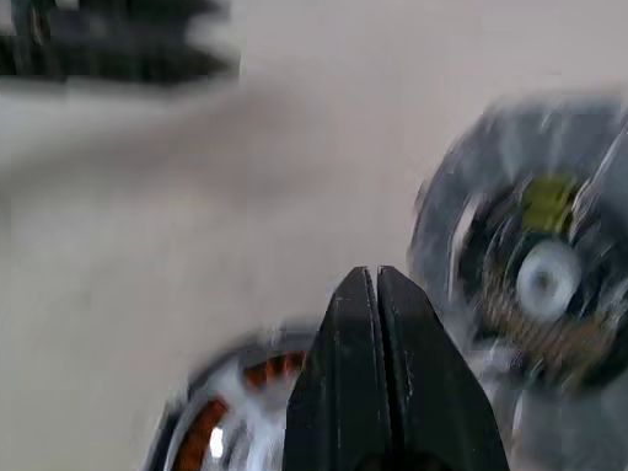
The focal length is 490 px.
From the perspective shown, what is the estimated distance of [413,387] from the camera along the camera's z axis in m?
0.07

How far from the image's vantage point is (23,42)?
7.07 inches

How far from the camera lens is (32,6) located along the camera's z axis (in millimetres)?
177

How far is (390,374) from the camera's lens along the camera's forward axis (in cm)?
7.2

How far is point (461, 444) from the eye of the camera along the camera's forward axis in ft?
0.20

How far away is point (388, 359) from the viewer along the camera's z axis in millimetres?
73

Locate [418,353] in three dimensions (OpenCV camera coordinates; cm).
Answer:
(1.6, 1.8, 7.3)

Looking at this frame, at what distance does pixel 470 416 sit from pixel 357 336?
19mm

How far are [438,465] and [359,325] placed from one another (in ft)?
0.08

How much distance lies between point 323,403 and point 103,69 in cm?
16.8

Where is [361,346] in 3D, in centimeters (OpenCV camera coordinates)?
(0.7, 1.7, 7.4)

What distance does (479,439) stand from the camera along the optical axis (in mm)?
64

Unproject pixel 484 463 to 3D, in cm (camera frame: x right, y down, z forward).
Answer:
(2.1, 2.9, 6.1)

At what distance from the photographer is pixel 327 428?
0.210ft

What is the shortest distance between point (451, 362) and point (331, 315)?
20mm

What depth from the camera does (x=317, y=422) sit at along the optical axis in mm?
66

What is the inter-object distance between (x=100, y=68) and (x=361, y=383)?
17.0 centimetres
